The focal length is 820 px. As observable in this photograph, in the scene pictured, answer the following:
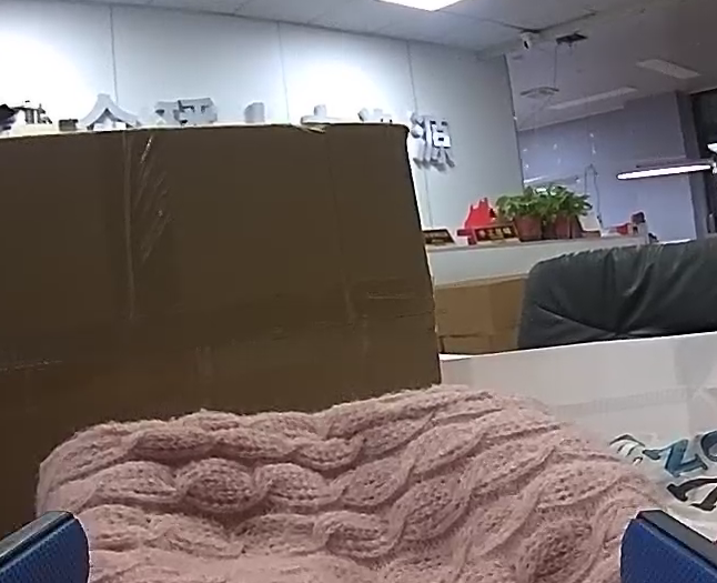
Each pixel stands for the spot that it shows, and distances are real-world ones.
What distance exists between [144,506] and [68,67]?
166.70 inches

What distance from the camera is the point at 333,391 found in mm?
539

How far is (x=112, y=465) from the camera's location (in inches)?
9.70

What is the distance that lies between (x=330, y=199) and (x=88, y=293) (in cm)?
17.4

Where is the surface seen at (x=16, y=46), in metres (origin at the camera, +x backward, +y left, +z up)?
(-3.854, 1.741, 1.263)

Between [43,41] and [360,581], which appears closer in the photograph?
[360,581]

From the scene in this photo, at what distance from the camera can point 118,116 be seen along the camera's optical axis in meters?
4.181

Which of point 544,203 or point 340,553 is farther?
point 544,203

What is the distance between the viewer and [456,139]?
5.618 metres

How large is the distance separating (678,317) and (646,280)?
130mm

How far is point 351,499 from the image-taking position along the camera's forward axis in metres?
0.271

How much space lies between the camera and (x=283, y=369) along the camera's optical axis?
1.720 ft

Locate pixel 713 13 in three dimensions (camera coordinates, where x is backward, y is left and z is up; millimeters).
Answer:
(-4979, -2368, 1871)

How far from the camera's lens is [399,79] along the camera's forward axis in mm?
5394

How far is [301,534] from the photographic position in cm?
25.1

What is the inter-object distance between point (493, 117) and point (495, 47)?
534mm

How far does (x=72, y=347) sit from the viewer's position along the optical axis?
18.16 inches

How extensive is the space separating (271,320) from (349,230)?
8.3 cm

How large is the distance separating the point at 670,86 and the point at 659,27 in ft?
1.748

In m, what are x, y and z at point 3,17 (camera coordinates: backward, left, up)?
(-3.816, 1.810, 1.417)

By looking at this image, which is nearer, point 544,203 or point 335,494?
point 335,494

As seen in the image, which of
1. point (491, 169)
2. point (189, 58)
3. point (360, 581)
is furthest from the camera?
point (491, 169)

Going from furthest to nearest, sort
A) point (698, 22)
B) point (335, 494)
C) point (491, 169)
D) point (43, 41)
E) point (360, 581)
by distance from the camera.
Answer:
point (491, 169) → point (698, 22) → point (43, 41) → point (335, 494) → point (360, 581)
